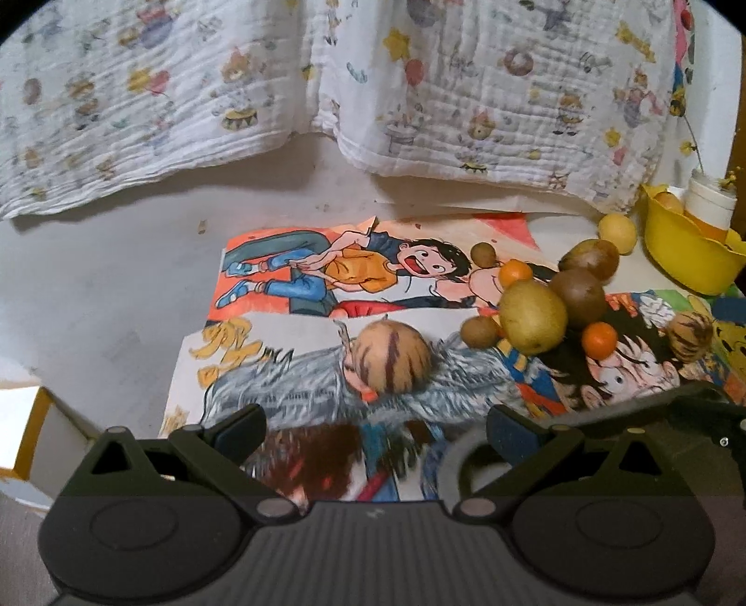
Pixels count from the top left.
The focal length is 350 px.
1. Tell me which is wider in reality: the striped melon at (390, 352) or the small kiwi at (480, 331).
the striped melon
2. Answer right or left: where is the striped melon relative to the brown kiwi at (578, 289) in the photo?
left
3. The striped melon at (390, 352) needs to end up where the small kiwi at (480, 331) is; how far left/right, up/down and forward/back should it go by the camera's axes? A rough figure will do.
right by 7 cm, up by 1 cm, forward by 5 cm
